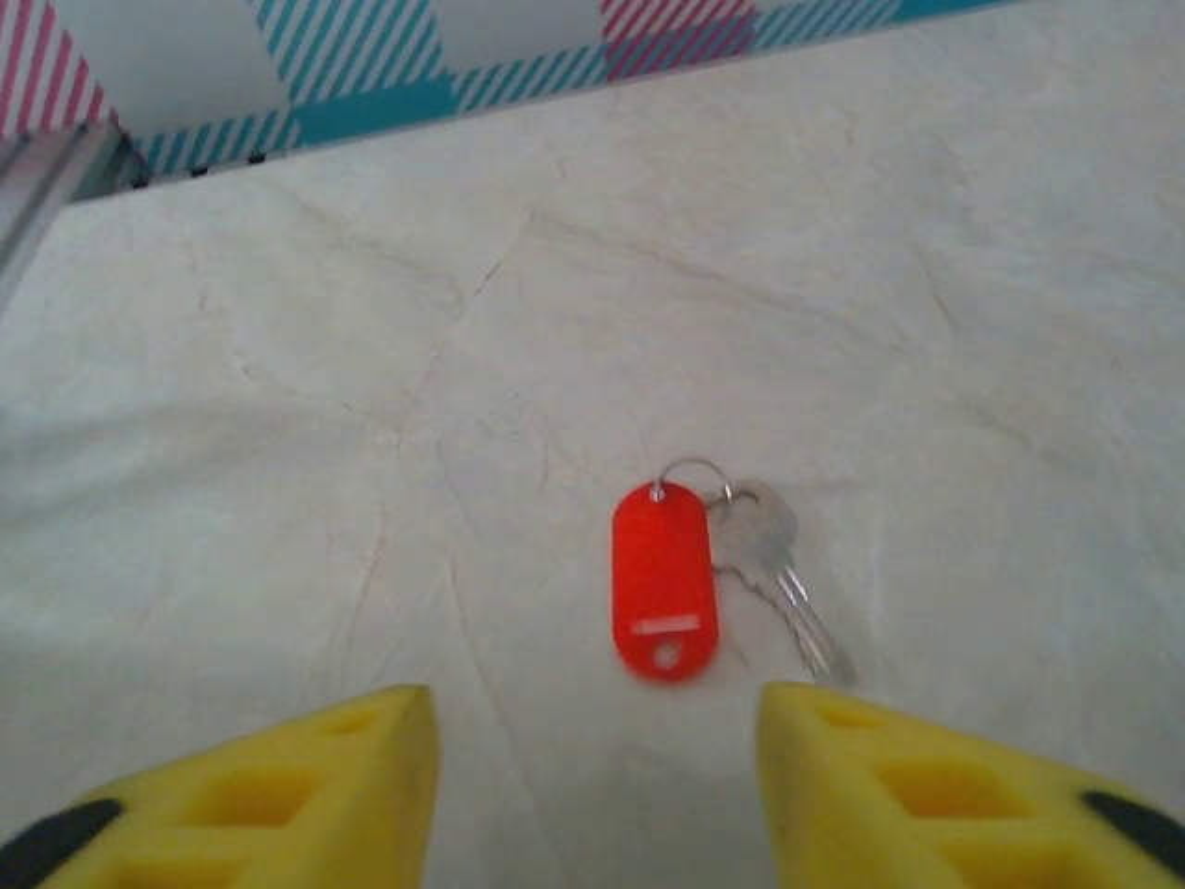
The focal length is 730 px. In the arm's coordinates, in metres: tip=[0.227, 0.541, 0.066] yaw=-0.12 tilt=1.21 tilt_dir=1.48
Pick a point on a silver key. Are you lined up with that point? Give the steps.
Silver key: pixel (754, 528)
Spot straight below the gripper: (619, 832)
Offset right in the picture ≈ 0.034 m
Offset up in the picture ≈ 0.062 m
Picture right, in the arm's axes = (cos(yaw), sin(yaw)) = (cos(-0.12), sin(-0.12)) = (0.993, -0.120)
Picture up, in the arm's axes = (-sin(yaw), cos(yaw)) = (0.120, 0.993)
Move = offset right × picture right + offset up × picture up = 0.034 × (0.993, -0.120) + 0.062 × (0.120, 0.993) = (0.041, 0.057) m
Goal = tip + move = (0.227, 0.541) + (0.041, 0.057) = (0.268, 0.598) m
Distance to move = √(0.041² + 0.057²) = 0.070 m
Lined up (within 0.02 m)? 0.070 ≥ 0.02, so no
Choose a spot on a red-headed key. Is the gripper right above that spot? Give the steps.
Red-headed key: pixel (663, 591)
Spot straight below the gripper: (619, 832)
Offset right in the picture ≈ 0.011 m
Offset up in the picture ≈ 0.044 m
Picture right, in the arm's axes = (cos(yaw), sin(yaw)) = (cos(-0.12), sin(-0.12)) = (0.993, -0.120)
Picture up, in the arm's axes = (-sin(yaw), cos(yaw)) = (0.120, 0.993)
Move = offset right × picture right + offset up × picture up = 0.011 × (0.993, -0.120) + 0.044 × (0.120, 0.993) = (0.016, 0.042) m
Goal = tip + move = (0.227, 0.541) + (0.016, 0.042) = (0.243, 0.583) m
Distance to move = √(0.016² + 0.042²) = 0.045 m
Lined up (within 0.02 m)? 0.045 ≥ 0.02, so no
